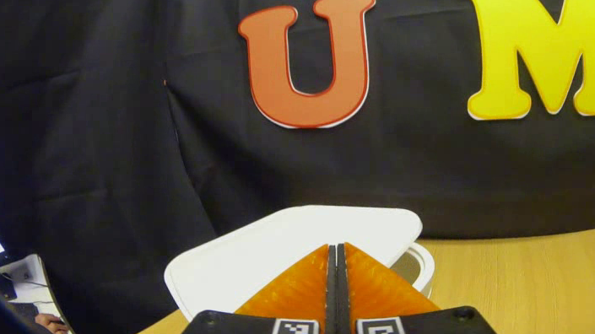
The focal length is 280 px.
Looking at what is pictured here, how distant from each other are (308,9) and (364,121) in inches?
10.79

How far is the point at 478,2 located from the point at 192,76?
657 millimetres

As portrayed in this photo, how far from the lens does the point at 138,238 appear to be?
695 mm

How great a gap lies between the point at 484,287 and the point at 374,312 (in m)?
0.470

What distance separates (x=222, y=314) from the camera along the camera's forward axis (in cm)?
8.0

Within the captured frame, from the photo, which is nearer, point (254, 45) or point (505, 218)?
point (505, 218)

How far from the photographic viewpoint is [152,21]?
1.979 feet

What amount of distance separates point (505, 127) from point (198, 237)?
0.858 metres

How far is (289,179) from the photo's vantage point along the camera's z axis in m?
0.583

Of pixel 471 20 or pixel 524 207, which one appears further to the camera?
pixel 524 207

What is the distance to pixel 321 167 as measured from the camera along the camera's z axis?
53.3 cm

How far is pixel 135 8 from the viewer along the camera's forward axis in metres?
0.554

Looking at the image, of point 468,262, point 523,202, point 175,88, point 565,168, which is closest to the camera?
point 565,168

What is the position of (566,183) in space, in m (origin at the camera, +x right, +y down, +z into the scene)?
(0.479, 0.059, 0.307)

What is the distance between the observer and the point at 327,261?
136 mm

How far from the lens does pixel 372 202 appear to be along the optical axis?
0.513 m

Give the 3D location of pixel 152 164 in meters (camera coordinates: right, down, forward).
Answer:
(-0.418, 0.006, 0.697)
